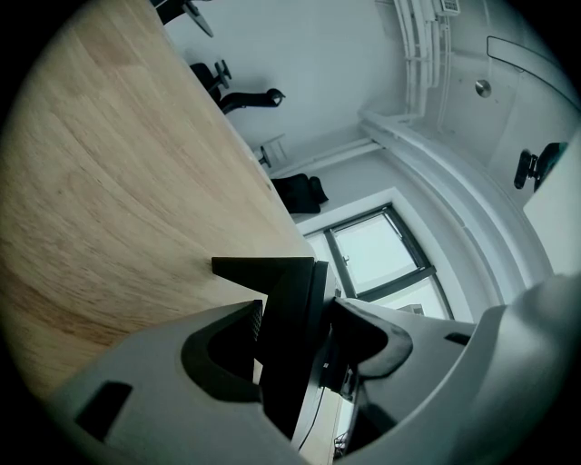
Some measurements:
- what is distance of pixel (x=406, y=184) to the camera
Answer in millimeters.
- ~1338mm
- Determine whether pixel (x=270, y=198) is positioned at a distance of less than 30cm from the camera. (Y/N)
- N
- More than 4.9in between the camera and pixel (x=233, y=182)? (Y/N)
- Y
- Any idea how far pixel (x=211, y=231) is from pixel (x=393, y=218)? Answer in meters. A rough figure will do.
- ~1.92m
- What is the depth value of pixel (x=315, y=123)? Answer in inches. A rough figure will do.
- ~65in
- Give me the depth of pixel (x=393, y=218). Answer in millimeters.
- ~1503mm
